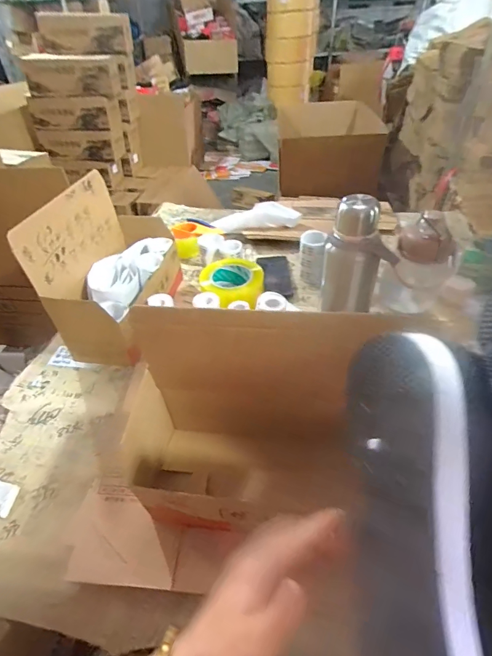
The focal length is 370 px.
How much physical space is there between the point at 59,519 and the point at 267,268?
2.134 feet

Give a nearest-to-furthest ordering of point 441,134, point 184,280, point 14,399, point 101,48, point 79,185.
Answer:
1. point 14,399
2. point 79,185
3. point 184,280
4. point 101,48
5. point 441,134

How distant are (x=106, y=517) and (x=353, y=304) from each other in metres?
0.531

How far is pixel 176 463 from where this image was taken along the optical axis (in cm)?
49.2

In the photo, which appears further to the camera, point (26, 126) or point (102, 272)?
point (26, 126)

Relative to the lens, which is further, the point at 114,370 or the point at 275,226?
the point at 275,226

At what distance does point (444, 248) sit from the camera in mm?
651

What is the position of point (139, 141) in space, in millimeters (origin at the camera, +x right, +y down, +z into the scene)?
(-488, -851, 1679)

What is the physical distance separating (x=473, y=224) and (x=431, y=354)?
1.065 meters

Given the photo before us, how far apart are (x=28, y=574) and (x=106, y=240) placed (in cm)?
60.2

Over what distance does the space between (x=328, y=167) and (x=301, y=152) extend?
0.182 m

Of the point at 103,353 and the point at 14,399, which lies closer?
the point at 14,399

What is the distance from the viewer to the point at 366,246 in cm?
61.8

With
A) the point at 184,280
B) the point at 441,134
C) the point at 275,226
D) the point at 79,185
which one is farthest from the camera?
the point at 441,134

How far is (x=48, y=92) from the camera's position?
1476 millimetres

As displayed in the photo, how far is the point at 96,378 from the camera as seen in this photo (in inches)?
26.38

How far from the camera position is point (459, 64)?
1904 mm

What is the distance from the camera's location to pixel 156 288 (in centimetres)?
75.0

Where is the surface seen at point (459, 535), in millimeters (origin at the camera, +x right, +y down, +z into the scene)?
(97, 95, 167)

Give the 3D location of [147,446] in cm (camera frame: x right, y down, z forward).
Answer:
(-11.8, 14.3, 43.3)

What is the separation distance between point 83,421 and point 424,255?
0.659 metres

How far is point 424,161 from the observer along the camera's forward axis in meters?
2.320

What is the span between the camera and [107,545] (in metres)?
0.441
